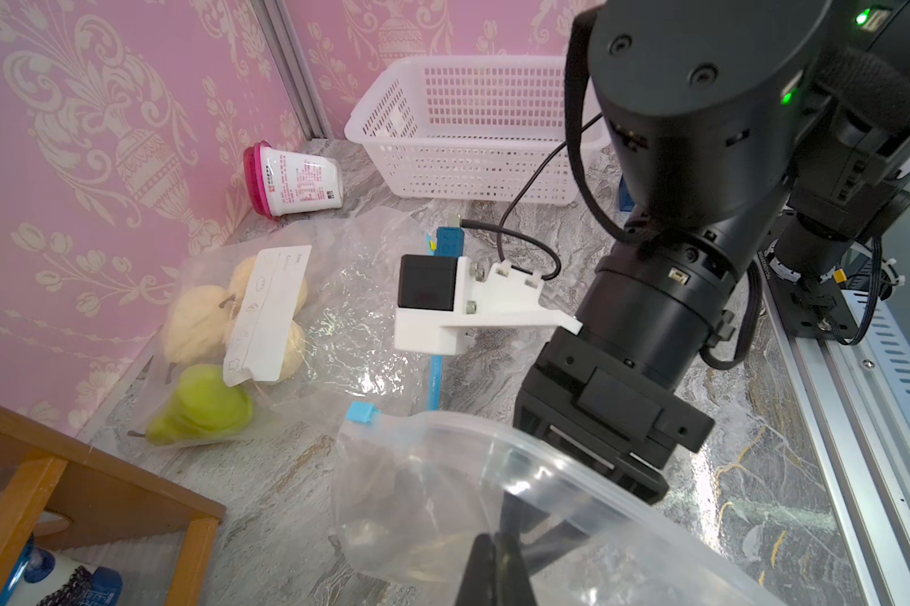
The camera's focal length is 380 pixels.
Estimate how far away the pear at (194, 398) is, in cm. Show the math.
Physical span ≈ 6.2 cm
Edges: (190, 366), (201, 439)
Span in the image = √((201 − 190)² + (439 − 366)²) = 74 px
Depth = focal length × physical span / span in the image = 380 × 6.2 / 74 = 31.8 cm
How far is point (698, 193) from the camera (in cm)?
12.6
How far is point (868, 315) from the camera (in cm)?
40.5
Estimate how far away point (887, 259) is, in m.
0.473
